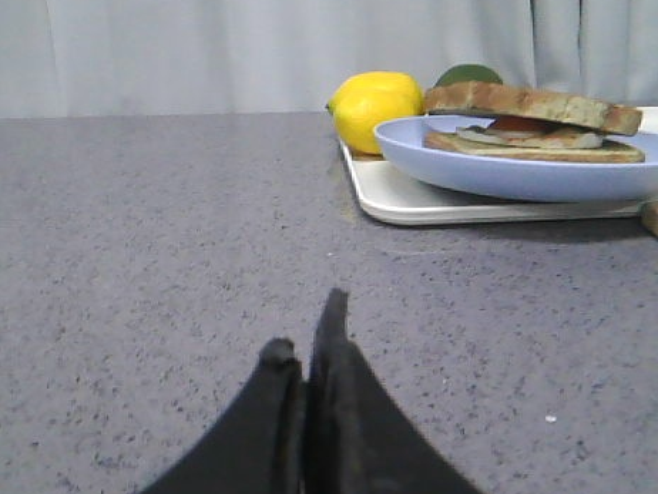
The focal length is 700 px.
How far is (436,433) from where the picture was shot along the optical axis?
0.887ft

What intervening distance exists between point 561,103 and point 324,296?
22.5 cm

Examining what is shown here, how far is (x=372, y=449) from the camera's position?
3.16 inches

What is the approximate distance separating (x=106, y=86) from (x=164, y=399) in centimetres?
54.5

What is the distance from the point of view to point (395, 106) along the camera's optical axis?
1.916 feet

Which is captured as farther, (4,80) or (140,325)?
(4,80)

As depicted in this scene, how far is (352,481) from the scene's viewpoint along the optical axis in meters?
0.07

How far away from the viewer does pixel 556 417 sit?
11.00 inches

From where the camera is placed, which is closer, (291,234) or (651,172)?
(651,172)

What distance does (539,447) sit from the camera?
26.4 cm

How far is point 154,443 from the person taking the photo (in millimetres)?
268

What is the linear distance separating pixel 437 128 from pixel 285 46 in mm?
247

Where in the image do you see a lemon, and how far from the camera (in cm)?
(373, 107), 57.5 cm

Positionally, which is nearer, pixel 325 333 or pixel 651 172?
pixel 325 333

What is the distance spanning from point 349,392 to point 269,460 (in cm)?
2.1

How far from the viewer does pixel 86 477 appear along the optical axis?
250mm

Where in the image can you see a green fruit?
(467, 71)

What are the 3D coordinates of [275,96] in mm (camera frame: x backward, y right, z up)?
(-775, -60, 168)

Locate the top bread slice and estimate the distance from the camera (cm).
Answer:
(531, 104), 47.3 cm

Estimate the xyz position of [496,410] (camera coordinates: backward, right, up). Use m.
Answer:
(-0.283, 0.067, -0.065)
